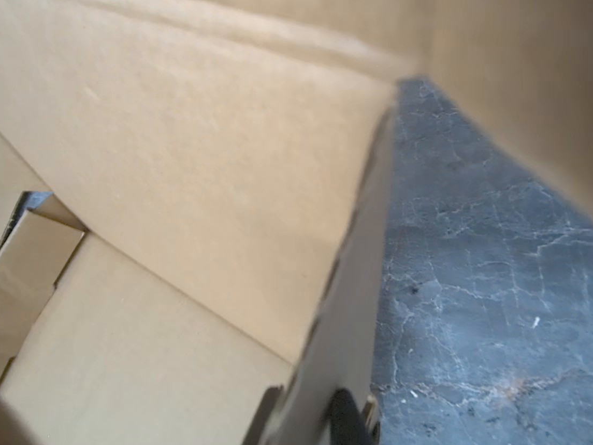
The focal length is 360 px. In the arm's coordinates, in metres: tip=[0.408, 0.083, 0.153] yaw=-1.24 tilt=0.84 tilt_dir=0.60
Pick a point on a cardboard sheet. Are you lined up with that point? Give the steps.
Cardboard sheet: pixel (131, 390)
Going straight down, the gripper lands at: (368, 362)
Offset right in the image ≈ -0.165 m
Offset up in the image ≈ -0.018 m
Image right, in the arm's axes = (cos(yaw), sin(yaw)) = (cos(-1.24), sin(-1.24)) = (0.325, -0.946)
Image up, in the arm's axes = (-sin(yaw), cos(yaw)) = (0.946, 0.325)
Move = offset right × image right + offset up × image up = -0.165 × (0.325, -0.946) + (-0.018) × (0.946, 0.325) = (-0.071, 0.150) m
New position = tip + move = (0.408, 0.083) + (-0.071, 0.150) = (0.337, 0.233) m
Distance to move = √((-0.071)² + 0.150²) = 0.166 m
Lined up (within 0.02 m)? 0.166 ≥ 0.02, so no
